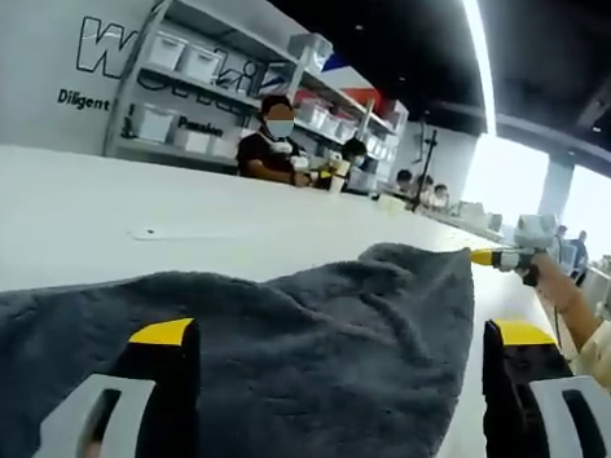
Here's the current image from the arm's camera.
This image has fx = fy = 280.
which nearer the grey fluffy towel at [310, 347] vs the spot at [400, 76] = grey fluffy towel at [310, 347]
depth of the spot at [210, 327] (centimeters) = 20.6
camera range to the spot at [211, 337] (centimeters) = 19.8
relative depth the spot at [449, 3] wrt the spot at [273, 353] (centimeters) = 151.4
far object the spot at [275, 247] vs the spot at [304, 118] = spot at [304, 118]
